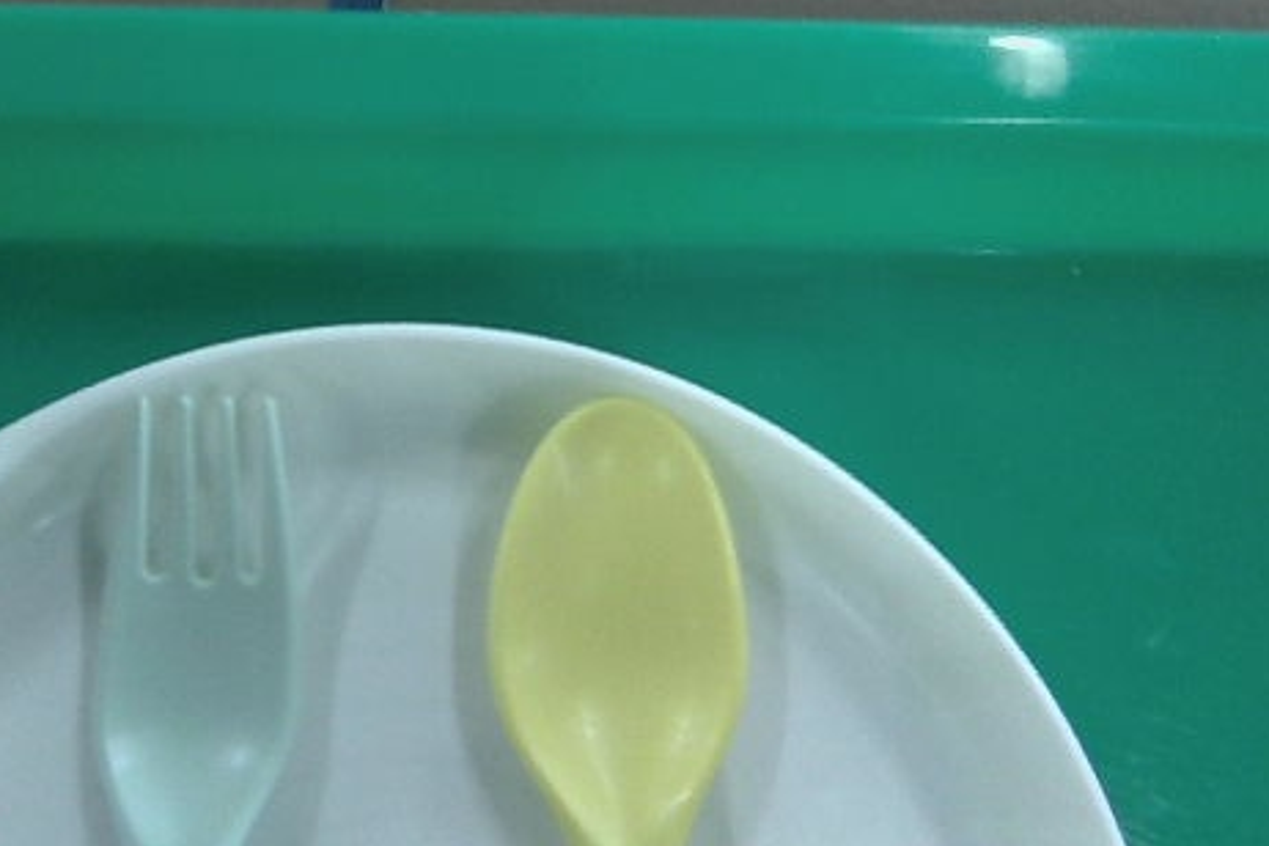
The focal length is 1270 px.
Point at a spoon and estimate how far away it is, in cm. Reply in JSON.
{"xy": [613, 597], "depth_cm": 16.2}
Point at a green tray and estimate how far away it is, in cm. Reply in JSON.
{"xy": [1047, 276], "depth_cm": 18.9}
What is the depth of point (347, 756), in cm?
16.5
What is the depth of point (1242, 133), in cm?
16.3
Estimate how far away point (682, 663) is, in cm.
16.1
